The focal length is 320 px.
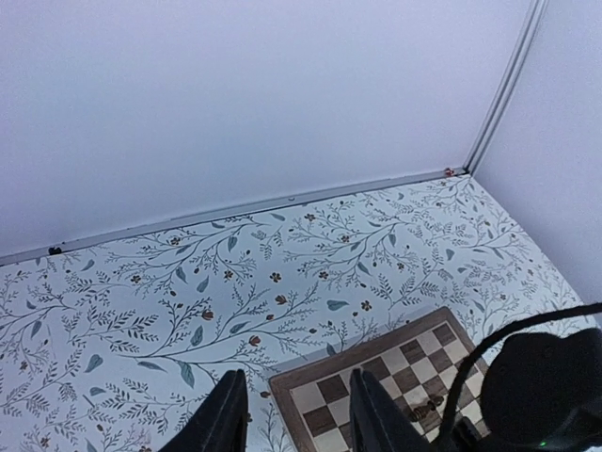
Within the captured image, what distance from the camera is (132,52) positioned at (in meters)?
0.331

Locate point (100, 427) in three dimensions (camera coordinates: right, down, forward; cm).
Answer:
(-23.7, 24.6, 27.7)

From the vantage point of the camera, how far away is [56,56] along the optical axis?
284 millimetres

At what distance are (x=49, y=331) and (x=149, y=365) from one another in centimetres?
16.8

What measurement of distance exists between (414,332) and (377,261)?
0.487 ft

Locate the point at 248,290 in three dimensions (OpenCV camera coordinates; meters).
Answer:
(-0.072, 0.099, 0.452)

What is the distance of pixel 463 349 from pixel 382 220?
284 millimetres

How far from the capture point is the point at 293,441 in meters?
0.293

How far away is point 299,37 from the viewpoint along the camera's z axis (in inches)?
16.21

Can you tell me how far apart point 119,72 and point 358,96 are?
38.7 centimetres

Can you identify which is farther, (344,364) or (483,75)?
(483,75)

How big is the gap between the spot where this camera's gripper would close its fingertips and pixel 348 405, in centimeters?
29.0

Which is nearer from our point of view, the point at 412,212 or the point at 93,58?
the point at 93,58

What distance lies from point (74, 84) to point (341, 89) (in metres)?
0.410

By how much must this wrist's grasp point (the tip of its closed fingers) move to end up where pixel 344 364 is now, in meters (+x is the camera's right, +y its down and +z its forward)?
(0.056, 0.124, 0.271)

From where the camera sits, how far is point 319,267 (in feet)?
1.632

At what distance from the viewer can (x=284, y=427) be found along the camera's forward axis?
0.323 metres

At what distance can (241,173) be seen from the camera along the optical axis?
54.6cm

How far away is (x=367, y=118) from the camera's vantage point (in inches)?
22.46

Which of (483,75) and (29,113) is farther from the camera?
(483,75)

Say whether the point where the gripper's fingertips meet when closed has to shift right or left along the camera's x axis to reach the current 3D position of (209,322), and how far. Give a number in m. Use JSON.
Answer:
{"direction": "left", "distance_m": 0.121}

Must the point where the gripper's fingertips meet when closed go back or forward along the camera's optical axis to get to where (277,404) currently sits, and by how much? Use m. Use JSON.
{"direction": "forward", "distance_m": 0.228}

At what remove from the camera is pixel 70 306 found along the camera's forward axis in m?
0.379

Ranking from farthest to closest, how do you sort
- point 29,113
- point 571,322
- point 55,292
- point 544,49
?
point 544,49, point 571,322, point 55,292, point 29,113

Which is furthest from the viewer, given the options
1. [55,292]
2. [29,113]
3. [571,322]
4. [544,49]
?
[544,49]

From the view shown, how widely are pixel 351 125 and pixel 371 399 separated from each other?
1.806ft

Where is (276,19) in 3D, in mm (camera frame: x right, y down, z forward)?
(-31, -277, 380)
